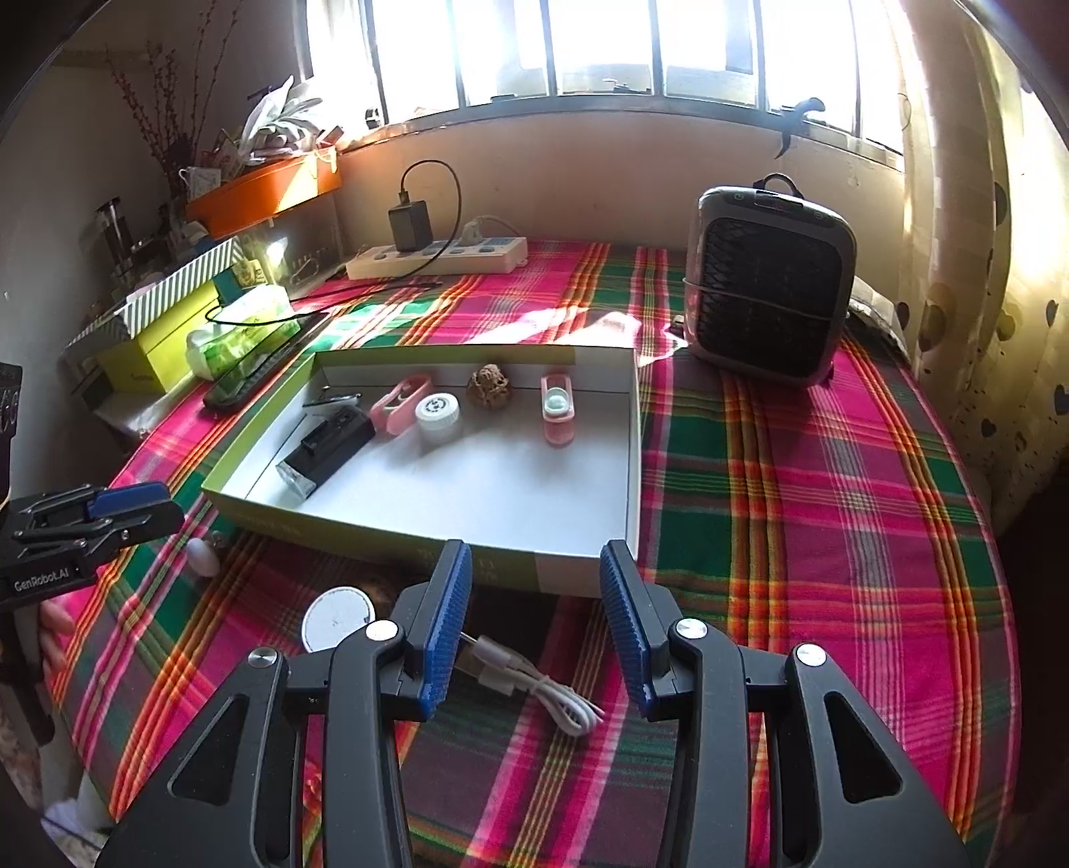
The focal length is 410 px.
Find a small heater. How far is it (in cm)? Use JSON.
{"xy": [768, 280], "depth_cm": 21.3}
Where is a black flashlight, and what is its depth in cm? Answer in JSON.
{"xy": [327, 444], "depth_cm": 22.8}
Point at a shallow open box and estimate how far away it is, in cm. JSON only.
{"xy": [580, 567], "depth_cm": 15.0}
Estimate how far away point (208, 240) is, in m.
0.448
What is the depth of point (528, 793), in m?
0.112
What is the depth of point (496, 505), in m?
0.210
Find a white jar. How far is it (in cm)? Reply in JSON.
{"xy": [437, 417], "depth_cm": 23.5}
